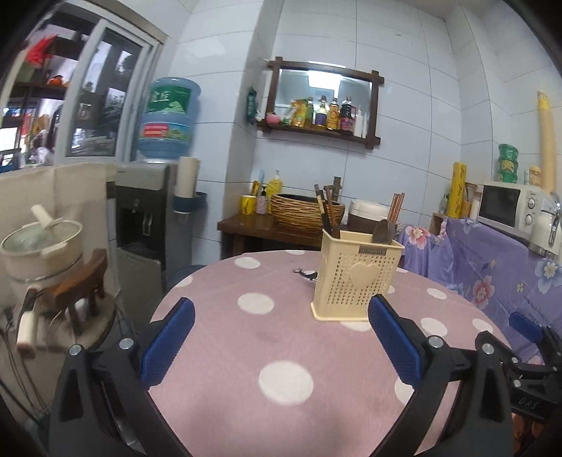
[request] How far away does the spot at pixel (211, 175) sit from the point where this was shot in centimeters?
[reply] 99.1 cm
[request] Let me know whether the spot at pixel (275, 79) is farther from the camera than 270 cm. Write 1 for yes and 0 for no.
[reply] 0
[request] am i right that the spot at pixel (364, 221) is further from camera than the spot at pixel (229, 333)
Write 1 for yes and 0 for no.
[reply] 1
[request] Report the depth value at the spot at pixel (275, 132). (Unit: centimeters)
[reply] 127.8 cm
